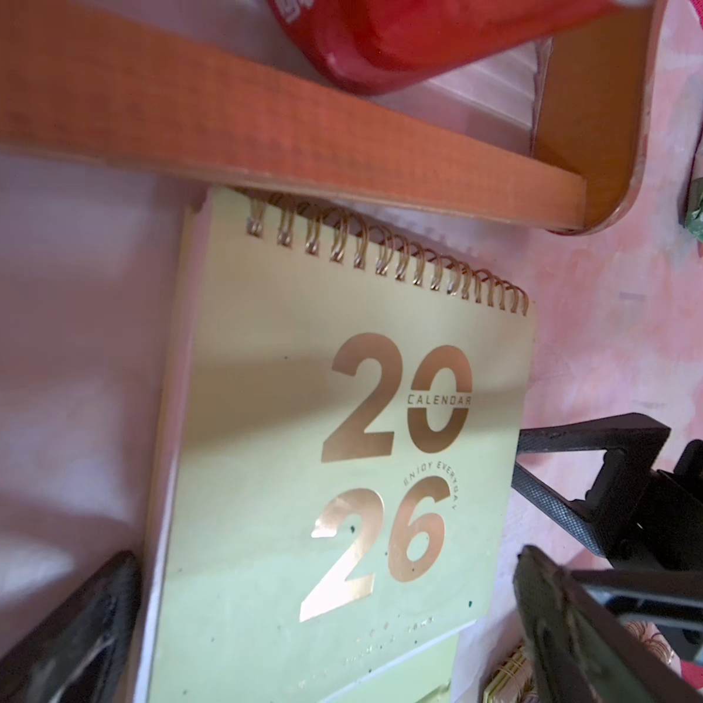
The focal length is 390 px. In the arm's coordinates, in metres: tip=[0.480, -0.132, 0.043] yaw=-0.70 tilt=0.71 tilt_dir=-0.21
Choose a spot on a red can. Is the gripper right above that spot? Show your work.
Red can: pixel (377, 45)
Going straight down, the gripper lands at: (288, 535)
Gap right in the image: about 0.013 m
Gap up in the image: about 0.110 m
Image right, in the arm's axes = (cos(yaw), sin(yaw)) = (cos(-0.70), sin(-0.70)) = (0.765, -0.644)
Image up, in the arm's axes = (-sin(yaw), cos(yaw)) = (0.644, 0.765)
Move = gap right * image right + gap up * image up = 0.013 * (0.765, -0.644) + 0.110 * (0.644, 0.765) = (0.081, 0.076) m
New position = tip + move = (0.480, -0.132) + (0.081, 0.076) = (0.561, -0.056) m
Distance to move = sqrt(0.081^2 + 0.076^2) = 0.111 m
Lined up (within 0.02 m)? 0.111 >= 0.02, so no
